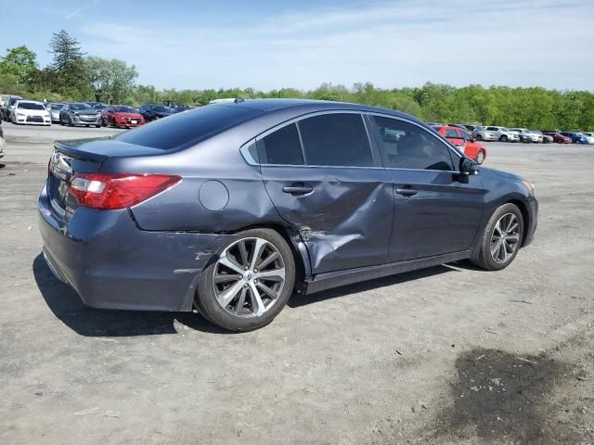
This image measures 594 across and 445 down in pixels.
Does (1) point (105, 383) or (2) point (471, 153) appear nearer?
(1) point (105, 383)

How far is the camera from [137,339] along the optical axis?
12.4 ft

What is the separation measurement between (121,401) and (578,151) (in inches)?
1920

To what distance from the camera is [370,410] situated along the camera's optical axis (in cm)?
305

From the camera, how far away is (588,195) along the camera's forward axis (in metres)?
13.3

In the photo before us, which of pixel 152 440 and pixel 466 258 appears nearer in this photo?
pixel 152 440

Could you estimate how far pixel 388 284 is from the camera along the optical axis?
17.3ft

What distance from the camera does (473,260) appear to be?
18.9 ft

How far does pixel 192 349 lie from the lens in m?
3.67

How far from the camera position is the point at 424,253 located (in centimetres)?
502

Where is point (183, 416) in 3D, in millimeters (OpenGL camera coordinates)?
(-598, -1023, -2895)

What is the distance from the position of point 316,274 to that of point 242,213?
86cm

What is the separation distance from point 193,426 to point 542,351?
2544mm

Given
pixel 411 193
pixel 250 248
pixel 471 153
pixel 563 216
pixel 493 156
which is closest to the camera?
pixel 250 248

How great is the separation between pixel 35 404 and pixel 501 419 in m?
2.52

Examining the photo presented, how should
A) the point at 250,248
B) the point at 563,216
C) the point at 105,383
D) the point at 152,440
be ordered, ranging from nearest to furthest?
the point at 152,440
the point at 105,383
the point at 250,248
the point at 563,216

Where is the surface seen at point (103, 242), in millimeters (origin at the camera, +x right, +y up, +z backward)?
(-1189, -123, -3381)

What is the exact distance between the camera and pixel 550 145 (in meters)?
59.5

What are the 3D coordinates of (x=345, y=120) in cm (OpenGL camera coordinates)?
(40, 85, -454)

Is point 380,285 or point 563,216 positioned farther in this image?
point 563,216

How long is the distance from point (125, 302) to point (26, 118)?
3393 cm

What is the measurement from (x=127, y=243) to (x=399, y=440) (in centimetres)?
195

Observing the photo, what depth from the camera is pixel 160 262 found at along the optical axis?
3.52m
